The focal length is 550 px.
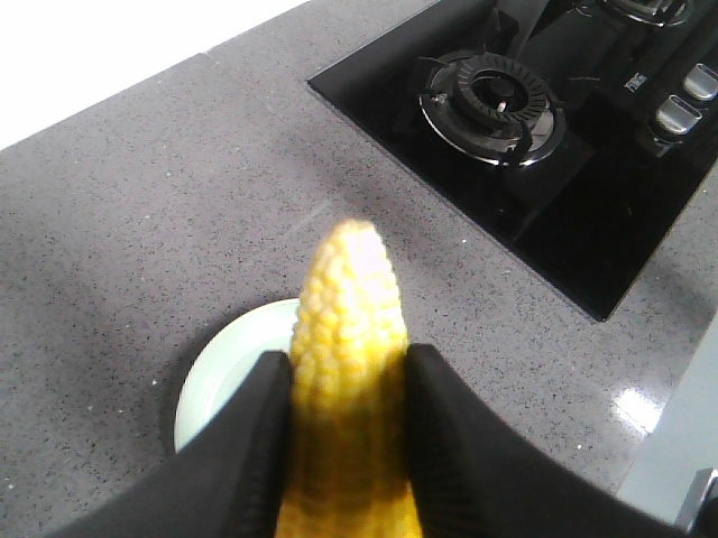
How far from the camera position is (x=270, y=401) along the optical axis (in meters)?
0.093

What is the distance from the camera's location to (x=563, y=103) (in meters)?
0.694

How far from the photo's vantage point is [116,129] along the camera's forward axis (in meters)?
0.571

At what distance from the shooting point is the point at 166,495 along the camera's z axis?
6.7 centimetres

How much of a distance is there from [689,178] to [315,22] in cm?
49.6

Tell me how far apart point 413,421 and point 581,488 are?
4.1cm

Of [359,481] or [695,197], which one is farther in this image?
[695,197]

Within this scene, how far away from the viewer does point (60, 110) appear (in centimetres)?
55.8

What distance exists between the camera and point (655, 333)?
0.545 meters

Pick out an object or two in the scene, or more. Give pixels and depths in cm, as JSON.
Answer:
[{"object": "burner", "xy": [494, 101], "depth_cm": 63.4}, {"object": "cob", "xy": [349, 291], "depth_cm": 10.5}]

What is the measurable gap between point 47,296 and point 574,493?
1.597ft

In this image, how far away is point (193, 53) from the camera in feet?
2.126

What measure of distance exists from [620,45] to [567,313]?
46.8cm

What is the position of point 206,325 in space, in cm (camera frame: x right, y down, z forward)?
(-12.1, 7.0, 47.4)

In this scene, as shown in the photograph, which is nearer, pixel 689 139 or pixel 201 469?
pixel 201 469

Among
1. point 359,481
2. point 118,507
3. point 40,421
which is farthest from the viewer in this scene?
point 40,421

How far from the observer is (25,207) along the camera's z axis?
0.507m

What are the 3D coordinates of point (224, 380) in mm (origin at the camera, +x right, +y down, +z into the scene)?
(-96, 107, 433)
